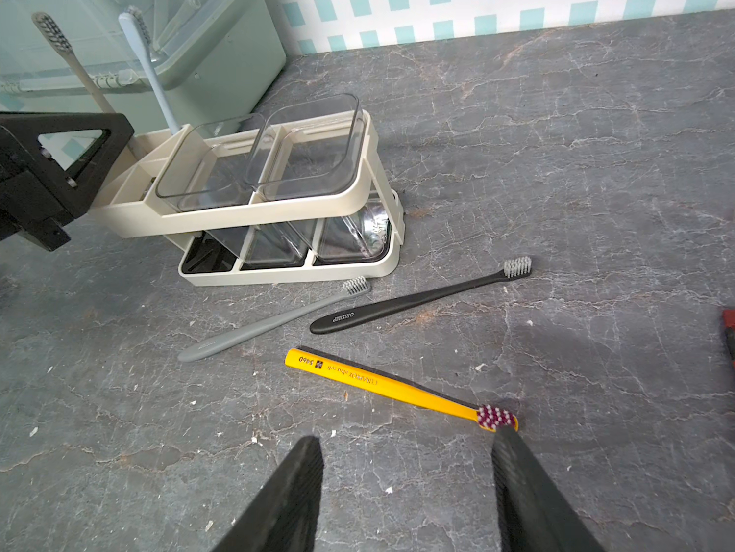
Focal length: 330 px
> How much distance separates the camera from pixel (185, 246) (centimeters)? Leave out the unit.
36.6
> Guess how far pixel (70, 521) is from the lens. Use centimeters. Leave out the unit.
28.1
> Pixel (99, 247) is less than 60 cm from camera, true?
Yes.
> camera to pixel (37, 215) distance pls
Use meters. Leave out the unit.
0.235
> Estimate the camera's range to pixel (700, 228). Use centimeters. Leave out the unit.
21.7
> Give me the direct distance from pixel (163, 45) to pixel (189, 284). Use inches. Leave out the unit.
9.8
